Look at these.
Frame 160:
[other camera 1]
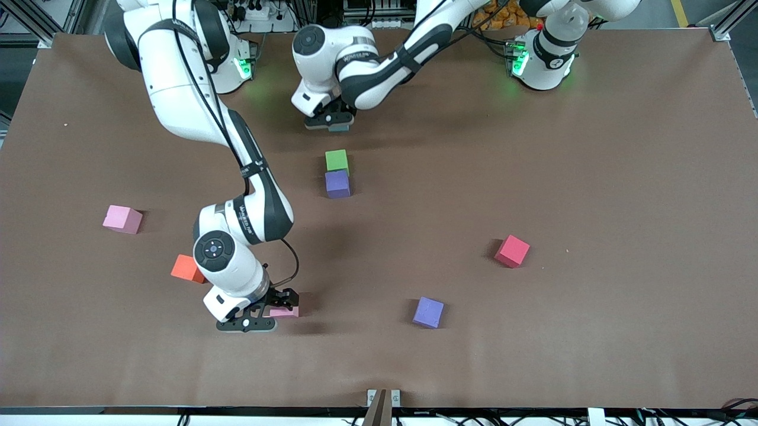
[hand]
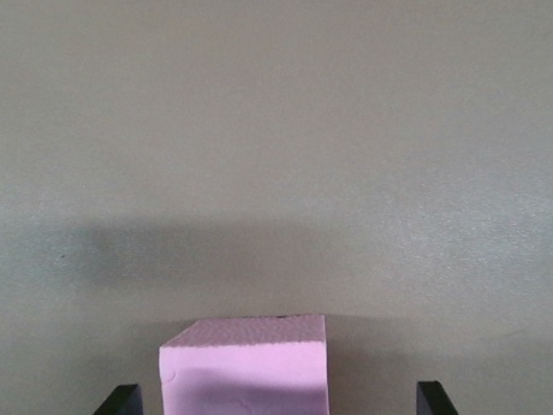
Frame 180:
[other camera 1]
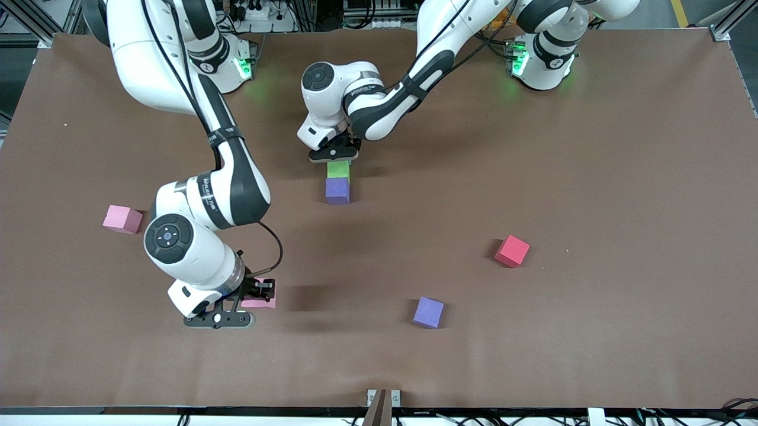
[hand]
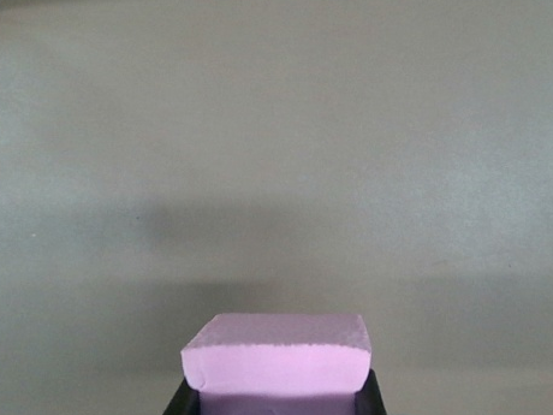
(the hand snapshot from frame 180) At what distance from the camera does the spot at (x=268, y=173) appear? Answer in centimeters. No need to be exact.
34

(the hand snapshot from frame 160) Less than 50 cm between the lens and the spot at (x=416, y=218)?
yes

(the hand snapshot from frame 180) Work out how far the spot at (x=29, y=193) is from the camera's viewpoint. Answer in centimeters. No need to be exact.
36

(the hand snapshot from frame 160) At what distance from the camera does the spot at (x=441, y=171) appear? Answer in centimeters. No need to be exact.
22

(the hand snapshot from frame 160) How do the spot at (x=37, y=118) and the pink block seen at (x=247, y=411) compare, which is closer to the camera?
pink block seen at (x=247, y=411)

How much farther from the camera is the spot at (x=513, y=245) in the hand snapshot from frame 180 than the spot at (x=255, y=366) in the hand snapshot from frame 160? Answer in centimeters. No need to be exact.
16

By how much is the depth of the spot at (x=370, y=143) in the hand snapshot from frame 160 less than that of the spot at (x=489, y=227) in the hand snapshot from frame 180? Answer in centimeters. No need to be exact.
10

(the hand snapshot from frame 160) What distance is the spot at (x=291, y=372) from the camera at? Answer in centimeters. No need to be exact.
16

